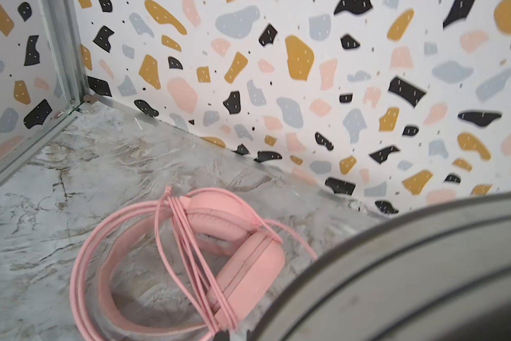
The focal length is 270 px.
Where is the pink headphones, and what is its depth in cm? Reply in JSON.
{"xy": [213, 213], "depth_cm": 31.1}
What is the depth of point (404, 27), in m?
0.342
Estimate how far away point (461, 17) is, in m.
0.322
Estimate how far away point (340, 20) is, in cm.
35.3
